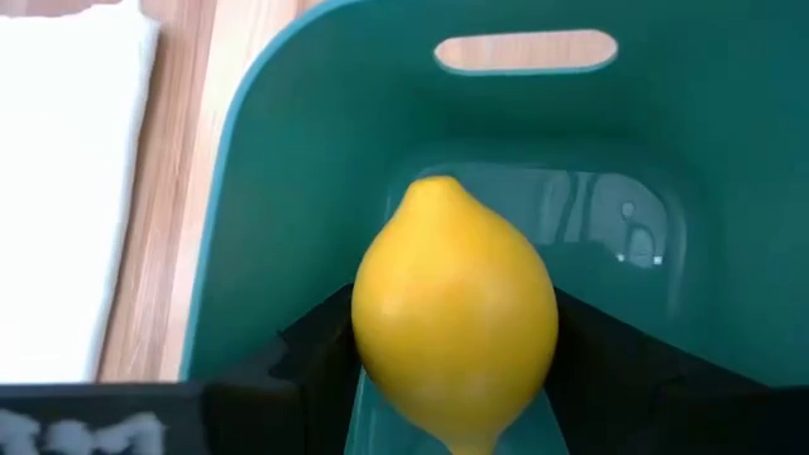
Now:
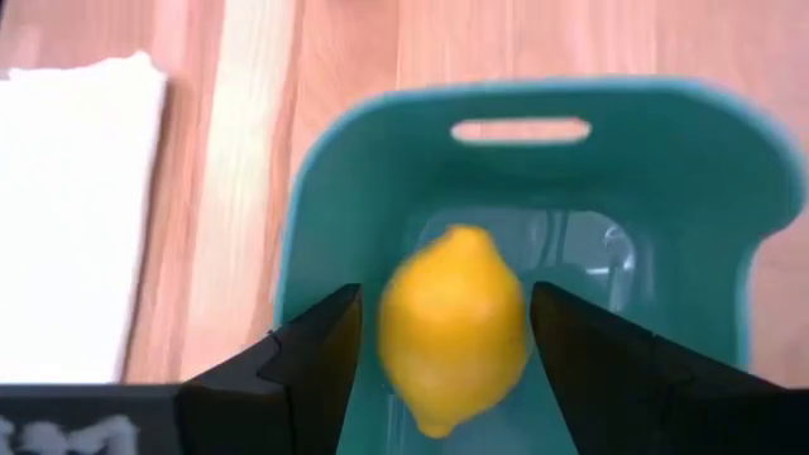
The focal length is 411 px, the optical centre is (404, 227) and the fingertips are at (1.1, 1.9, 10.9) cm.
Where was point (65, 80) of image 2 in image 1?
[47, 28]
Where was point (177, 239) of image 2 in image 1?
[164, 210]
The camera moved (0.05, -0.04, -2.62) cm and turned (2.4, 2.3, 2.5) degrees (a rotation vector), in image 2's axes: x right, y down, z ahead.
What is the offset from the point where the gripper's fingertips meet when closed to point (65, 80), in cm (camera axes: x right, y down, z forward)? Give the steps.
In image 1: (47, 28)
Lens distortion: small
Without the rotation = (47, 28) rotated by (-2.4, -2.3, -2.5) degrees = (16, 58)
Shift in x = 16 − 65 = -49 px
Pixels from centre = 16 − 404 = -388 px
Depth = (focal length × move right − pixels from centre × move ahead) / shift = (411 × 0.05 − (-388) × (-2.62)) / (-49) = (20.55 − 1016.56) / (-49) = -996.01 / (-49) = 20.3 cm
Right of the camera ≈ -16.9 cm
Down from the camera ≈ -7.4 cm
From the fingertips = (right, down, depth) − fingertips = (-16.9, -7.4, 20.3) − (1.1, 1.9, 10.9) = (-18.0, -9.3, 9.4) cm
Would the fingertips close on that exact spot? no
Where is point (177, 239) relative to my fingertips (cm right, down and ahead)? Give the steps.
In image 1: (164, 210)
Lens distortion: small
Without the rotation = (164, 210) rotated by (-2.4, -2.3, -2.5) degrees = (141, 238)
Shift in x = 141 − 177 = -36 px
Pixels from centre = 141 − 404 = -263 px
Depth = (focal length × move right − pixels from centre × move ahead) / shift = (411 × 0.05 − (-263) × (-2.62)) / (-36) = (20.55 − 689.06) / (-36) = -668.51 / (-36) = 18.6 cm
Right of the camera = (x − centre x) × depth / focal length = (177 − 404) × 18.6 / 411 = -10.3 cm
Down from the camera = (y − centre y) × depth / focal length = (239 − 227) × 18.6 / 411 = 0.5 cm
From the fingertips = (right, down, depth) − fingertips = (-10.3, 0.5, 18.6) − (1.1, 1.9, 10.9) = (-11.4, -1.4, 7.7) cm
Would the fingertips close on that exact spot? no
